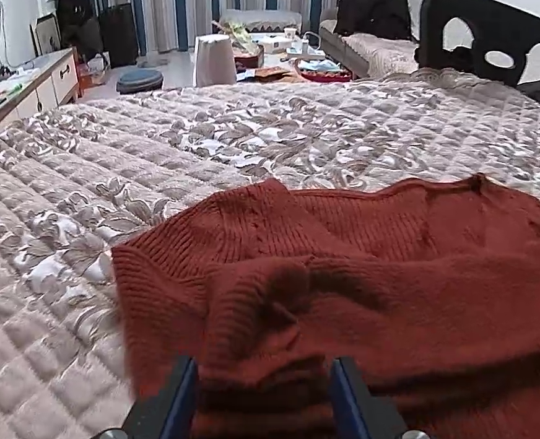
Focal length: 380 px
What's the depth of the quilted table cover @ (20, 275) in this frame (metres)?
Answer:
0.21
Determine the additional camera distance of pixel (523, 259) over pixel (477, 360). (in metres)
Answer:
0.05
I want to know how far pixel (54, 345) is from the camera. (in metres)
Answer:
0.17
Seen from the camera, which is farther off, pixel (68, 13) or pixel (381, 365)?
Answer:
pixel (68, 13)
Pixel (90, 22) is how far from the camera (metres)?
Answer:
2.67
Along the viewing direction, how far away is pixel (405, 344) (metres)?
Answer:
0.16
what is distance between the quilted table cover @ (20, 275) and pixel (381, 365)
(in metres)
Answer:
0.22
